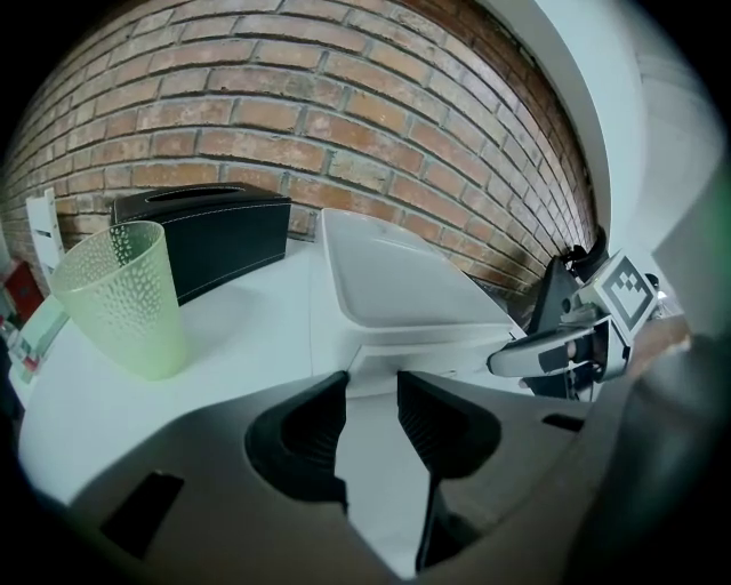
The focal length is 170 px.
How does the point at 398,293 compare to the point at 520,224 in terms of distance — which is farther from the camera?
the point at 520,224

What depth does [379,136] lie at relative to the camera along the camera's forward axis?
243 mm

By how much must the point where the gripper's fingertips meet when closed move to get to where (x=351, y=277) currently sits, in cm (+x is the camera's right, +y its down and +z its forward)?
(-2.0, -6.2, 0.7)

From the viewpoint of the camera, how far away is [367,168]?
27.5 centimetres

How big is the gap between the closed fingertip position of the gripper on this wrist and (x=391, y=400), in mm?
38

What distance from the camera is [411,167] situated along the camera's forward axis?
289 millimetres

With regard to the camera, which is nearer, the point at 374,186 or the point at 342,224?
the point at 342,224

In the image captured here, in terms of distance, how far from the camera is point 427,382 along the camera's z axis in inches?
3.06

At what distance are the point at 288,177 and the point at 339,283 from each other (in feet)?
0.865

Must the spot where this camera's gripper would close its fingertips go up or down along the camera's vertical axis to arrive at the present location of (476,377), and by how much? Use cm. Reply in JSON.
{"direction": "down", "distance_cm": 5.6}

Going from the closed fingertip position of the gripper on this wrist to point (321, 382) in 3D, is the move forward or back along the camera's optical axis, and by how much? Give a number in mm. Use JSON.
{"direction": "back", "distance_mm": 29}

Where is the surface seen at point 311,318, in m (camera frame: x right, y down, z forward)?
(-0.060, 0.030, 0.170)

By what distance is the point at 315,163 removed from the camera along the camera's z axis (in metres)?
0.250

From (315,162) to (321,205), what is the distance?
0.076m

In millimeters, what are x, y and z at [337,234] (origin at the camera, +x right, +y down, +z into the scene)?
(-34, -58, 176)

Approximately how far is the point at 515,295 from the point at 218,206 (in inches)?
41.61

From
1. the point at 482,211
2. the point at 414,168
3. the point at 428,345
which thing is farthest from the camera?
the point at 482,211

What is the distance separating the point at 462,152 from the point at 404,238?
258mm

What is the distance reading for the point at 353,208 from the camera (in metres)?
0.315

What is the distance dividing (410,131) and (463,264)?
383 millimetres

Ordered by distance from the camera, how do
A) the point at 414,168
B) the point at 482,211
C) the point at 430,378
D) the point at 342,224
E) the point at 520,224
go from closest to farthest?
the point at 430,378, the point at 342,224, the point at 414,168, the point at 482,211, the point at 520,224

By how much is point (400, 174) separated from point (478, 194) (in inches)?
8.55

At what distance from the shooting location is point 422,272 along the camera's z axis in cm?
15.2

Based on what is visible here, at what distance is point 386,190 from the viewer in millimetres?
308

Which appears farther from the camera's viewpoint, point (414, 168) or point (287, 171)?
point (414, 168)

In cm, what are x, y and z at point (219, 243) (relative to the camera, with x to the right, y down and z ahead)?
(-15.3, -4.7, 14.0)

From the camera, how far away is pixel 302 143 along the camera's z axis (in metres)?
0.223
